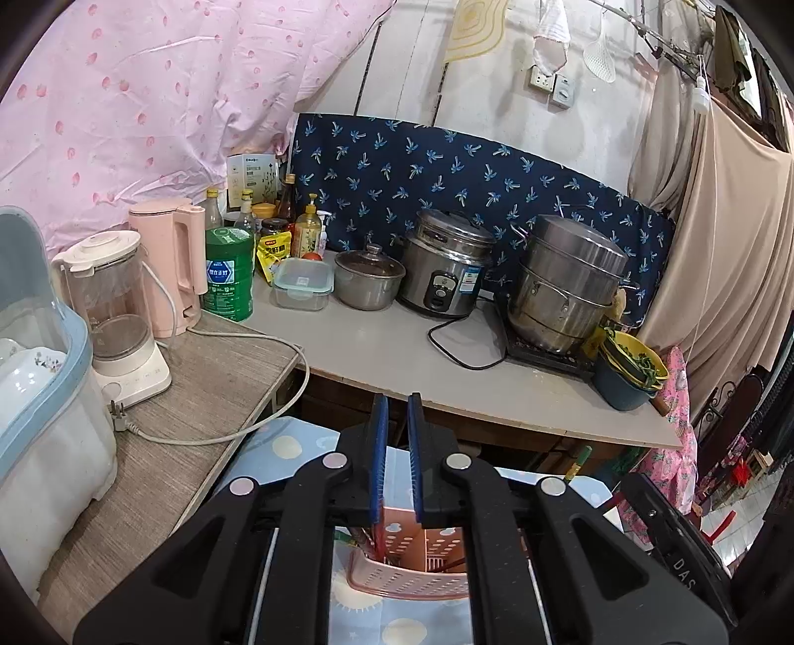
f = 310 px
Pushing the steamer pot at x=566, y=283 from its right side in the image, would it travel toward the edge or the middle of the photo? the middle
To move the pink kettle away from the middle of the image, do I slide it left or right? left
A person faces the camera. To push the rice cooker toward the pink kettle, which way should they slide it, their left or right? right
